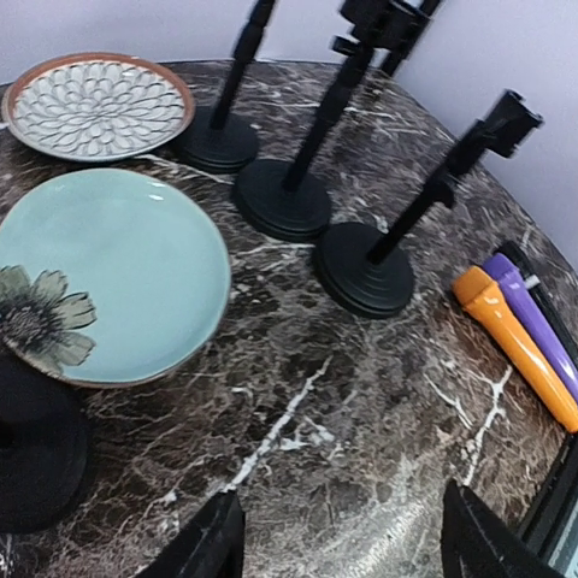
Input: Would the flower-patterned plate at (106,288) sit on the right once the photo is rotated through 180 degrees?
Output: yes
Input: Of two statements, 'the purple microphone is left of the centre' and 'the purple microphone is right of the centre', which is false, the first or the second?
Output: the first
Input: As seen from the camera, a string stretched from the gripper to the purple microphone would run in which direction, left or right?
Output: right
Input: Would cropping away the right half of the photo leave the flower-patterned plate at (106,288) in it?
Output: yes
